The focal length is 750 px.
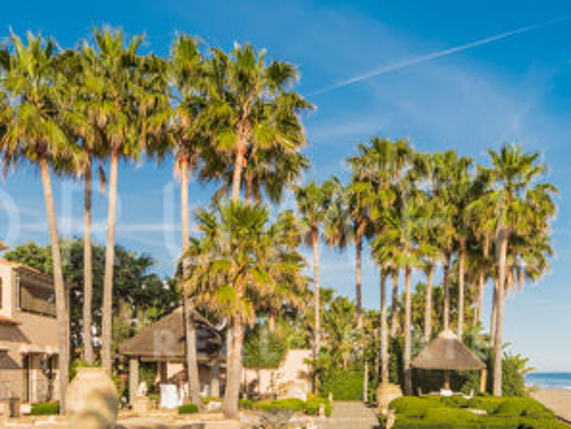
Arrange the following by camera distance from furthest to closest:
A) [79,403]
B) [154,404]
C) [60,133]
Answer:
1. [154,404]
2. [60,133]
3. [79,403]

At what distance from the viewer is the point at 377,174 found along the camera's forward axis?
36937 mm

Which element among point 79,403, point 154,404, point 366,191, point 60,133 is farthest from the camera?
point 366,191

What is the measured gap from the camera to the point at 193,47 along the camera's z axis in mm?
26791

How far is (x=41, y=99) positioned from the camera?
25090mm

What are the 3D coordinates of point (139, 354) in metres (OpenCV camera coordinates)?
(-5.79, 5.66, 30.03)

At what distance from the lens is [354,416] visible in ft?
91.7

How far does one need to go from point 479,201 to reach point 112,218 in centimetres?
1621

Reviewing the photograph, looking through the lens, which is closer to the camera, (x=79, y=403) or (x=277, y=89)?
(x=79, y=403)

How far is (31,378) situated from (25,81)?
13.5 m

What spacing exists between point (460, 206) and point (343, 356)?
36.5 ft

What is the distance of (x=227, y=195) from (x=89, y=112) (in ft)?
24.5

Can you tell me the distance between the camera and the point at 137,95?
2595cm

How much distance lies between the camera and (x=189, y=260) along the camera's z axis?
26457 mm

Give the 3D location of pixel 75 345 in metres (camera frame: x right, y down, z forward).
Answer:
(-10.49, 6.67, 38.11)

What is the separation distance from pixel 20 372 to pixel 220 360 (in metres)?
9.23

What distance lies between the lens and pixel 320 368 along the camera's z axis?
37996 millimetres

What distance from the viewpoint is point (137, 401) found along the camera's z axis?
2657 centimetres

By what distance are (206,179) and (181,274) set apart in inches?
198

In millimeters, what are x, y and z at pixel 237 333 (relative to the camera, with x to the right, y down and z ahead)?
(-1593, 4080, 25351)

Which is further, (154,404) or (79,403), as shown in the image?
(154,404)

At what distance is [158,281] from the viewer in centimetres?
4474

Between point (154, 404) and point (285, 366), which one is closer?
point (154, 404)
